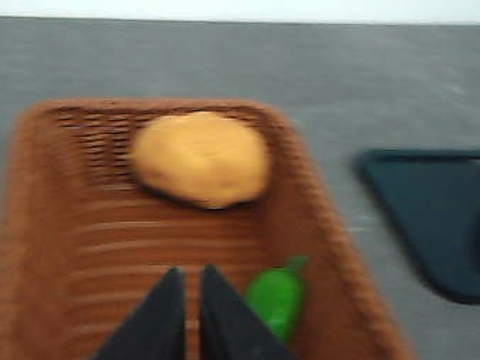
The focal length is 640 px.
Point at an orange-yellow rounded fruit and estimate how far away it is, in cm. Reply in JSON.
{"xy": [202, 158], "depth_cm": 41.7}
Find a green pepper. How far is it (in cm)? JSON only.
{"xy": [274, 294], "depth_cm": 34.7}
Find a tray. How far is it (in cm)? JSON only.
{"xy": [86, 240], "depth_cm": 42.1}
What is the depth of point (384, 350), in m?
0.303
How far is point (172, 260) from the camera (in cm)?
41.2
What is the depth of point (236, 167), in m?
0.423
